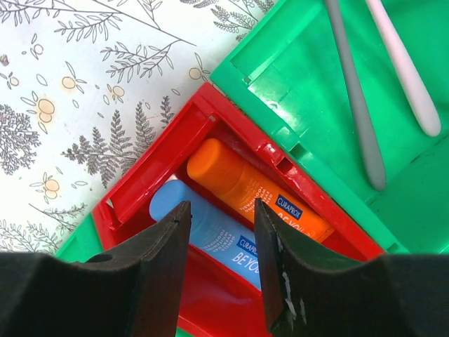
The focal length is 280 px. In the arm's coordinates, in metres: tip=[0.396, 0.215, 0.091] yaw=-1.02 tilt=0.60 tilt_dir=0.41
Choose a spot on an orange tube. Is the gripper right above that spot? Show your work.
Orange tube: pixel (215, 166)
Spot straight below the gripper: (219, 193)
Gap right in the picture ≈ -0.002 m
Gap up in the picture ≈ 0.019 m
Picture right, in the arm's axes = (cos(yaw), sin(yaw)) = (cos(-1.02), sin(-1.02)) = (0.523, -0.852)
Picture up, in the arm's axes = (-sin(yaw), cos(yaw)) = (0.852, 0.523)
Move = gap right · picture right + gap up · picture up = -0.002 · (0.523, -0.852) + 0.019 · (0.852, 0.523) = (0.015, 0.012) m
Goal = tip + move = (0.396, 0.215) + (0.015, 0.012) = (0.411, 0.227) m
Distance to move = √(0.015² + 0.012²) = 0.019 m
Lined up (within 0.02 m)? 0.019 < 0.02, so yes
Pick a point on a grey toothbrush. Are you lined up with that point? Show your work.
Grey toothbrush: pixel (373, 161)
Spot straight below the gripper: (219, 193)
Gap right in the picture ≈ 0.121 m
Gap up in the picture ≈ 0.009 m
Picture right, in the arm's axes = (cos(yaw), sin(yaw)) = (cos(-1.02), sin(-1.02)) = (0.523, -0.852)
Picture up, in the arm's axes = (-sin(yaw), cos(yaw)) = (0.852, 0.523)
Move = gap right · picture right + gap up · picture up = 0.121 · (0.523, -0.852) + 0.009 · (0.852, 0.523) = (0.071, -0.098) m
Goal = tip + move = (0.396, 0.215) + (0.071, -0.098) = (0.467, 0.117) m
Distance to move = √(0.071² + (-0.098)²) = 0.121 m
Lined up (within 0.02 m)? 0.121 ≥ 0.02, so no
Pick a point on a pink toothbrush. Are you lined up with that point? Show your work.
Pink toothbrush: pixel (419, 101)
Spot straight below the gripper: (219, 193)
Gap right in the picture ≈ 0.146 m
Gap up in the picture ≈ 0.055 m
Picture right, in the arm's axes = (cos(yaw), sin(yaw)) = (cos(-1.02), sin(-1.02)) = (0.523, -0.852)
Picture up, in the arm's axes = (-sin(yaw), cos(yaw)) = (0.852, 0.523)
Move = gap right · picture right + gap up · picture up = 0.146 · (0.523, -0.852) + 0.055 · (0.852, 0.523) = (0.123, -0.096) m
Goal = tip + move = (0.396, 0.215) + (0.123, -0.096) = (0.519, 0.119) m
Distance to move = √(0.123² + (-0.096)²) = 0.156 m
Lined up (within 0.02 m)? 0.156 ≥ 0.02, so no
